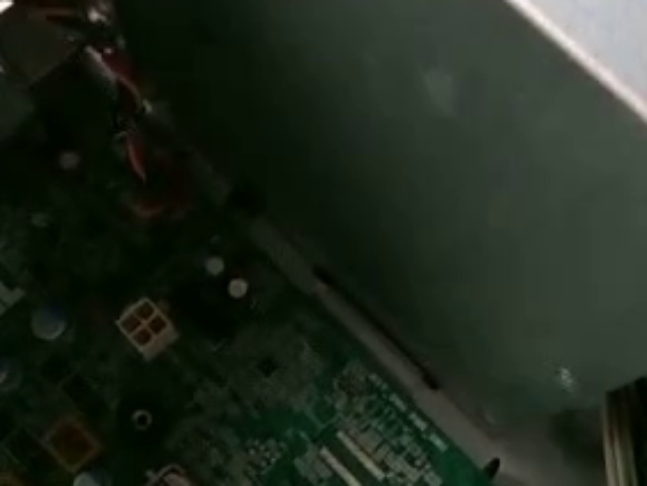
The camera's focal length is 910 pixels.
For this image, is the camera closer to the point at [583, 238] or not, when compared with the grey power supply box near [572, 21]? No.
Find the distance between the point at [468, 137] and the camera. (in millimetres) The point at [468, 137] sits about 121 mm away.
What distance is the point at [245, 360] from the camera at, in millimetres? About 223 mm from the camera.
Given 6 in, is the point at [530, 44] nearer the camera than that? Yes.
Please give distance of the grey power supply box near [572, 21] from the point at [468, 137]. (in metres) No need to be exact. Somewhere around 0.03 m.
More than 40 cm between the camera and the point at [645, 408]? No.
